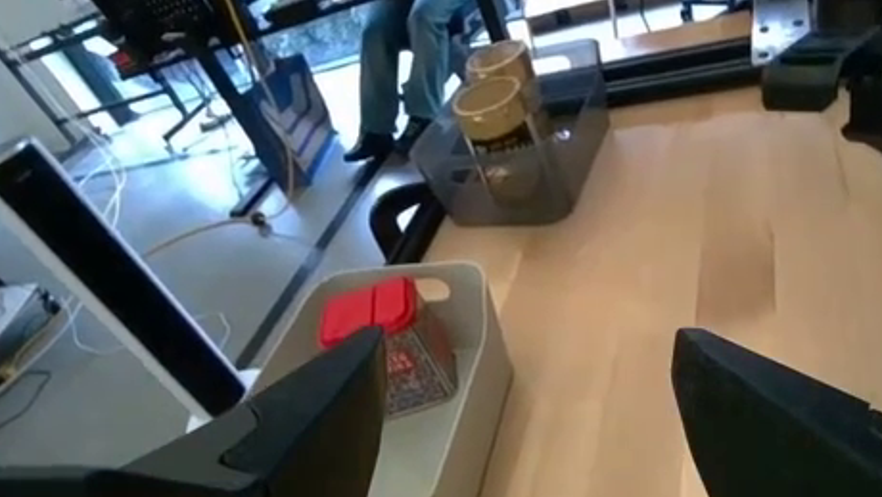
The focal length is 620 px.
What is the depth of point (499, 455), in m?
0.38
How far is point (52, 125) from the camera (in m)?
4.05
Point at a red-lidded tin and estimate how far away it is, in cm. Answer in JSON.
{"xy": [384, 306], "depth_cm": 39.2}
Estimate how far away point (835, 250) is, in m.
0.40
